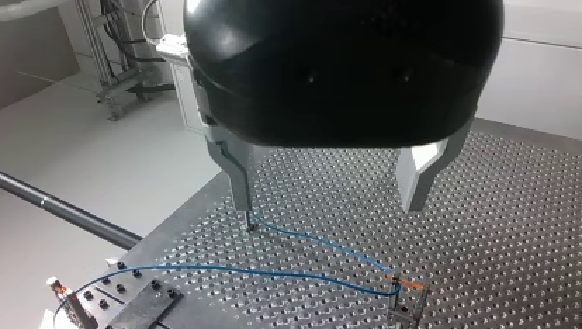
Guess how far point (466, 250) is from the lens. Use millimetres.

637 mm

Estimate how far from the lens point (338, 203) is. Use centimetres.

73 cm

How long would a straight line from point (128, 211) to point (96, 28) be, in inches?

37 in

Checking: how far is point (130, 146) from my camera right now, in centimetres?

215 cm

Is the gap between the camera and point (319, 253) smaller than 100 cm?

yes

